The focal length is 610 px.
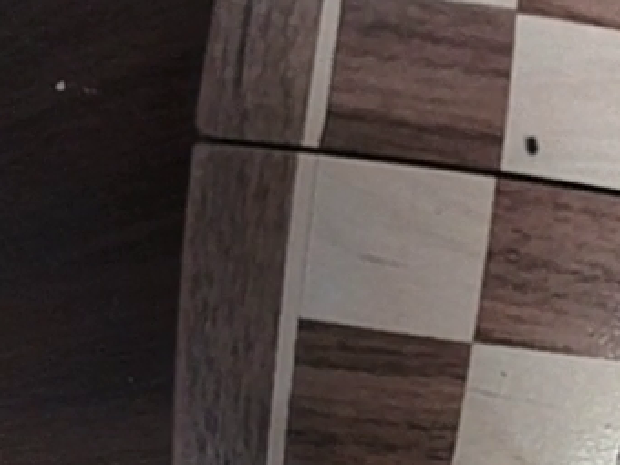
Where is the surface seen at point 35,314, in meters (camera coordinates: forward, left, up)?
(0.148, 0.071, -0.021)

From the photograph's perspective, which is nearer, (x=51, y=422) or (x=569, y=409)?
(x=569, y=409)

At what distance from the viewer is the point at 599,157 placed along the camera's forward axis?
9.6cm

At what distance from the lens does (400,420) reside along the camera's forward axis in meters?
0.105

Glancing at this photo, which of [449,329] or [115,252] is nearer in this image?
[449,329]

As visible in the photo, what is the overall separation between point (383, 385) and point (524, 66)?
6.1cm

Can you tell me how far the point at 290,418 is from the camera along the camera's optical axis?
0.357 feet

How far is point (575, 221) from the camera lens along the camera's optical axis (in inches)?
3.83

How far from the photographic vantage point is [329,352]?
0.107m

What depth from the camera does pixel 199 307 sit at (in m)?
0.111

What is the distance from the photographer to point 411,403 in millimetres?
104

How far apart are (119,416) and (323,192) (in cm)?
8.2

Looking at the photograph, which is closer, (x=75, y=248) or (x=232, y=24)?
(x=232, y=24)

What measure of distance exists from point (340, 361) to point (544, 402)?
37 millimetres

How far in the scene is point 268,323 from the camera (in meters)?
0.109

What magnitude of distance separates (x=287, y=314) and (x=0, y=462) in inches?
4.29

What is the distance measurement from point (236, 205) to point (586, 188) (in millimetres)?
61

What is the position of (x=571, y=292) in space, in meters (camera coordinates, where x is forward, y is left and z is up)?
(0.098, -0.045, -0.010)

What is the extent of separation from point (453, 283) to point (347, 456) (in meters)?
0.037

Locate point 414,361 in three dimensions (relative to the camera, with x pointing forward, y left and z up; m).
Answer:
(0.104, -0.018, -0.022)

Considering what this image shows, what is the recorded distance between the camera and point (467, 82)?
3.95 inches
